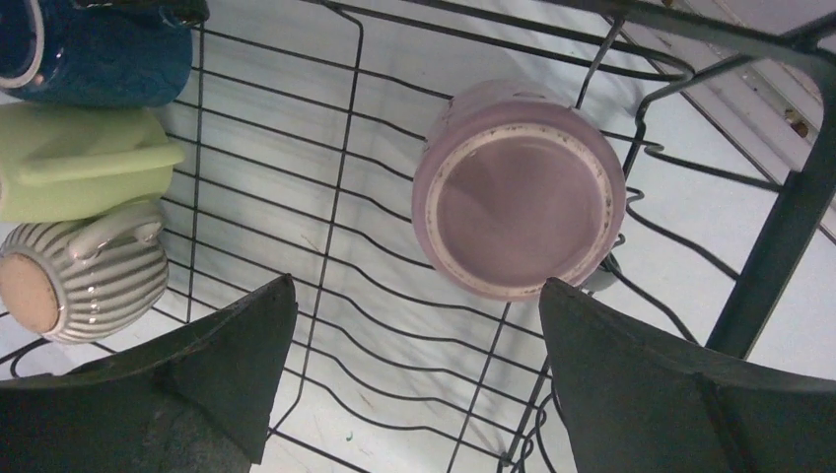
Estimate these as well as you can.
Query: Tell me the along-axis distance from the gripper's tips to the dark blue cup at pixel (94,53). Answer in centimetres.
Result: 14.5 cm
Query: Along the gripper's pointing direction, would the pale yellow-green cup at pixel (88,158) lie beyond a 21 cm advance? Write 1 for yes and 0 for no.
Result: 0
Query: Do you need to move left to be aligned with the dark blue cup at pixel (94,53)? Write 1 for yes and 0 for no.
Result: 1
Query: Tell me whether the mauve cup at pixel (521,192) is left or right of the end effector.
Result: Right
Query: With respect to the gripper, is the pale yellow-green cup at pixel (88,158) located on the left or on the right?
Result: Left
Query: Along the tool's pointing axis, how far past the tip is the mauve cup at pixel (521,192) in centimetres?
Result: 3.3 cm
